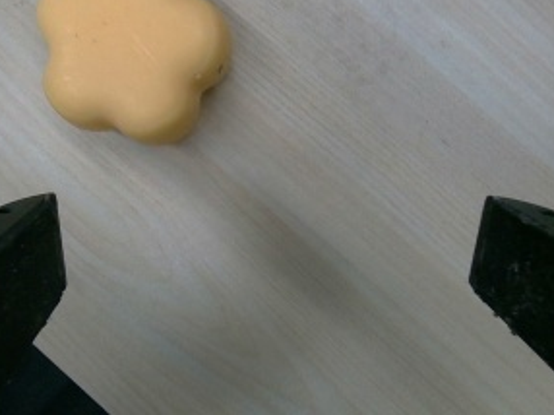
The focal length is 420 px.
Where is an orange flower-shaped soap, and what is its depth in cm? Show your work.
Pixel: (138, 37)
Opposite edges: (49, 46), (229, 46)
Apparent size = 229 - 49 = 180 px
Physical size ~ 5.7 cm
Depth = focal length * physical size / apparent size = 420 * 5.7 / 180 = 13.3 cm
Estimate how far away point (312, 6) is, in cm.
15.9
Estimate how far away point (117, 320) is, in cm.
16.9
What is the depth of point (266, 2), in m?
0.160
